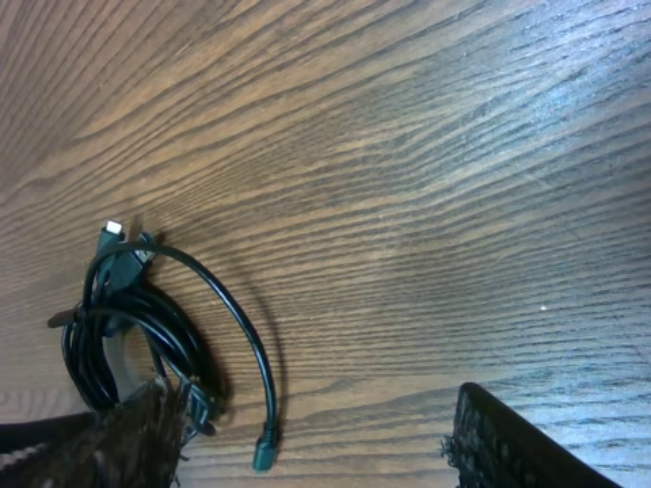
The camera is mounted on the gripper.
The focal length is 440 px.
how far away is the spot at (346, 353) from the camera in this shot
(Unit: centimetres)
I'd estimate 19.3 centimetres.

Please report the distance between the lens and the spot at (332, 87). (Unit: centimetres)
Depth: 16.4 centimetres.

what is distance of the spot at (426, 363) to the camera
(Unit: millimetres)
Maybe 173 millimetres.

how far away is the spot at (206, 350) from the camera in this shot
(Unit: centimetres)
Its depth is about 24.3 centimetres.

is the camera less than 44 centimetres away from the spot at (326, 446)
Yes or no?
yes

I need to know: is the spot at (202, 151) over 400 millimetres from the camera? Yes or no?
no

